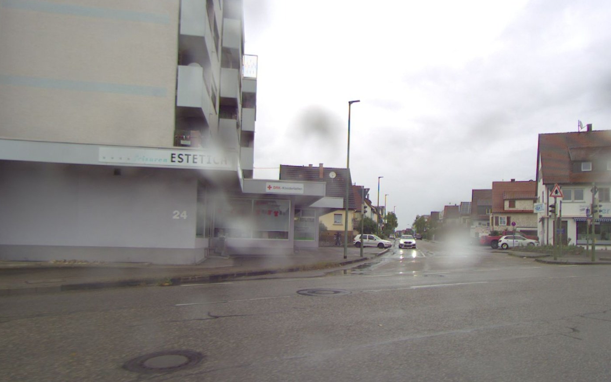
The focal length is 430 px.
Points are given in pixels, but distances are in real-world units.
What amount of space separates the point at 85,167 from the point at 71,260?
11.1 ft

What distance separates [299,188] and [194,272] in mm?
11133

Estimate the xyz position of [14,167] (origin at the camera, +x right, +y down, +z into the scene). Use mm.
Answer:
(-10557, -800, 16286)

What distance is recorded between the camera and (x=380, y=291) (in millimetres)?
9503

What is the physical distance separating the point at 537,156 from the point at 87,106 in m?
49.4

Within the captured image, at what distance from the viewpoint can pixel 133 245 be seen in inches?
651

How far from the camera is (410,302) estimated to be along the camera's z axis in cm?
818

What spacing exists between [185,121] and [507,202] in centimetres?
6002

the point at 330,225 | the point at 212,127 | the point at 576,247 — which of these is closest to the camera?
the point at 212,127

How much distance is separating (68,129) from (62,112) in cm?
64

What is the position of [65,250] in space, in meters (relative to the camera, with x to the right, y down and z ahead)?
(-8.82, 2.11, 16.22)

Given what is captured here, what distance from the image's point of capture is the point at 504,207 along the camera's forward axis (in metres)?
66.8

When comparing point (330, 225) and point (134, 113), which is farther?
point (330, 225)

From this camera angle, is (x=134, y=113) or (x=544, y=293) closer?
(x=544, y=293)

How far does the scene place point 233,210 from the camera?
24395 mm

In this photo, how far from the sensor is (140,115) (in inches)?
670

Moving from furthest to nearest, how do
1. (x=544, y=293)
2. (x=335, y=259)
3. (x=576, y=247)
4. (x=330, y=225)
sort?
(x=330, y=225) > (x=576, y=247) > (x=335, y=259) > (x=544, y=293)

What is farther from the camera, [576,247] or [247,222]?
[576,247]

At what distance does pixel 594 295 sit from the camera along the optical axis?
9.22m

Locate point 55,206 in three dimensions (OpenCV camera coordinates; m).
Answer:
(-9.32, 0.57, 16.58)

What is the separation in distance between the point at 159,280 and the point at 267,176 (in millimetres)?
11802

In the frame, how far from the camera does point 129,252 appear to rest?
1649cm

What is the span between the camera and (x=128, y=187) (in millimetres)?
16721
